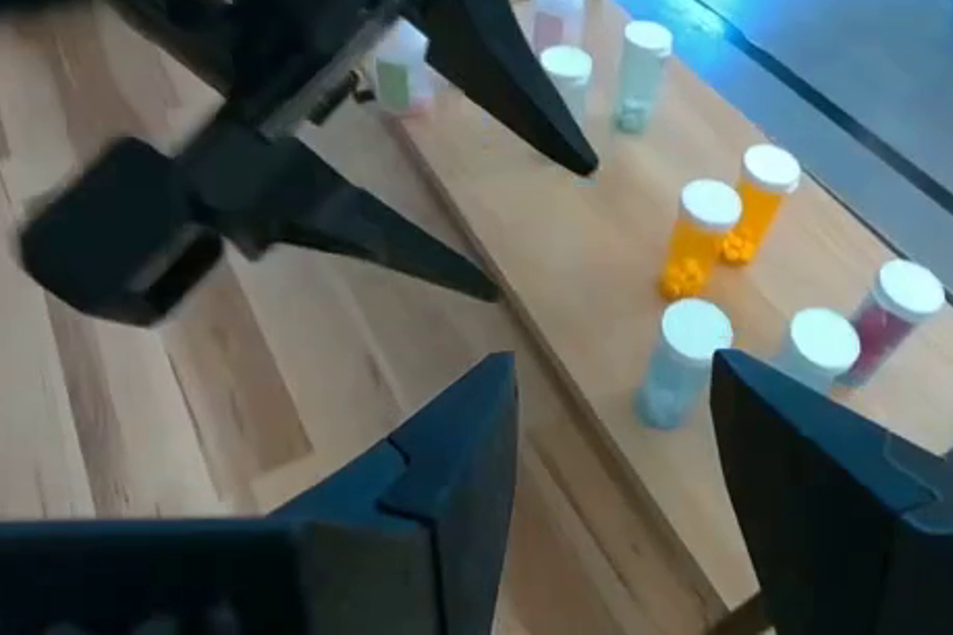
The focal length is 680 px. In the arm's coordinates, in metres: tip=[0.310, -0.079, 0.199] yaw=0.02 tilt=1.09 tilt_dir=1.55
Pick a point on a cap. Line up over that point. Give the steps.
Cap: pixel (698, 326)
Going straight down, the gripper lands: below the image
Offset right in the image: about 0.046 m
Offset up in the image: about 0.088 m
Image right, in the arm's axes = (cos(yaw), sin(yaw)) = (cos(0.02), sin(0.02)) = (1.000, 0.020)
Image up, in the arm's axes = (-sin(yaw), cos(yaw)) = (-0.020, 1.000)
Move = offset right * image right + offset up * image up = 0.046 * (1.000, 0.020) + 0.088 * (-0.020, 1.000) = (0.044, 0.089) m
Goal = tip + move = (0.310, -0.079) + (0.044, 0.089) = (0.354, 0.010) m
Distance to move = sqrt(0.044^2 + 0.089^2) = 0.099 m
Already lined up (within 0.02 m)? 0.099 >= 0.02, so no
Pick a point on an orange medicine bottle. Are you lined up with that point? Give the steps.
Orange medicine bottle: pixel (711, 206)
Going straight down, the gripper lands: below the image
Offset right in the image: about 0.059 m
Offset up in the image: about 0.150 m
Image right, in the arm's axes = (cos(yaw), sin(yaw)) = (cos(0.02), sin(0.02)) = (1.000, 0.020)
Image up, in the arm's axes = (-sin(yaw), cos(yaw)) = (-0.020, 1.000)
Move = offset right * image right + offset up * image up = 0.059 * (1.000, 0.020) + 0.150 * (-0.020, 1.000) = (0.056, 0.151) m
Goal = tip + move = (0.310, -0.079) + (0.056, 0.151) = (0.366, 0.072) m
Distance to move = sqrt(0.056^2 + 0.151^2) = 0.161 m
Lined up (within 0.02 m)? 0.161 >= 0.02, so no
